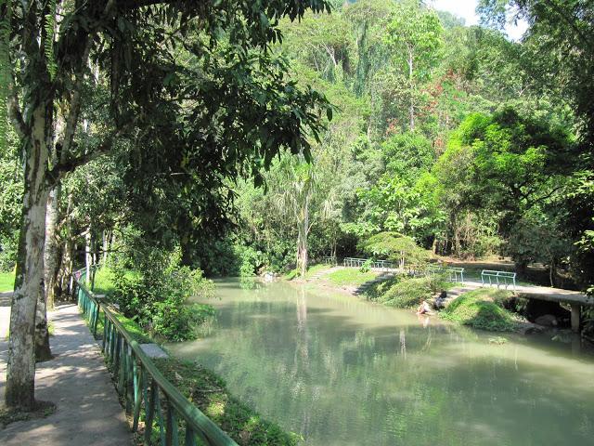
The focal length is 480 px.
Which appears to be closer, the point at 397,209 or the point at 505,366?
the point at 505,366

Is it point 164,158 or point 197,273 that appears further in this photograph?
point 197,273

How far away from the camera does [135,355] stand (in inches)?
175

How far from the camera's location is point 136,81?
4.79 meters

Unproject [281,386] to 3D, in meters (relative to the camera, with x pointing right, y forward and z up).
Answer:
(-0.36, 11.37, -3.83)

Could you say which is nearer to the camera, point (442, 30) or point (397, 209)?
point (397, 209)

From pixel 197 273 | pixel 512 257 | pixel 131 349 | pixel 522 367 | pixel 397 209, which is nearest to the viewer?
pixel 131 349

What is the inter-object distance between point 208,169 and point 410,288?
20231 mm

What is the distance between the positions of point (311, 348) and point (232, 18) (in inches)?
485

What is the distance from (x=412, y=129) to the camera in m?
39.3

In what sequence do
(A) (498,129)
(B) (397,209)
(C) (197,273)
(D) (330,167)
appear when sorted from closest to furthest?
1. (C) (197,273)
2. (A) (498,129)
3. (B) (397,209)
4. (D) (330,167)

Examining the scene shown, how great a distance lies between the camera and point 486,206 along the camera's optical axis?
21.7m

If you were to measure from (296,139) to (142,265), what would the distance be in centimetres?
1148

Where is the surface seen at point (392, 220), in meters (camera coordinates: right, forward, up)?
(5.69, 28.94, 0.14)

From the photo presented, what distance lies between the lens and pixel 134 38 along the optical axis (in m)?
4.73

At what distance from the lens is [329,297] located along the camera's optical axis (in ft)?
95.5

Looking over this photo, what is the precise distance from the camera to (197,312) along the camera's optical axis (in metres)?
16.8

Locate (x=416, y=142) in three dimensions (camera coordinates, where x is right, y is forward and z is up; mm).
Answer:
(8369, 33938, 5634)

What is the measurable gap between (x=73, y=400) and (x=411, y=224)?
24731mm

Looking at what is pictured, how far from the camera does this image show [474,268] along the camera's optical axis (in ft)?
98.2

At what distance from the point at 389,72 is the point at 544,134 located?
2601cm

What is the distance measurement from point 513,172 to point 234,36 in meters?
16.8

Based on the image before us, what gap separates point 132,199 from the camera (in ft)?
30.2
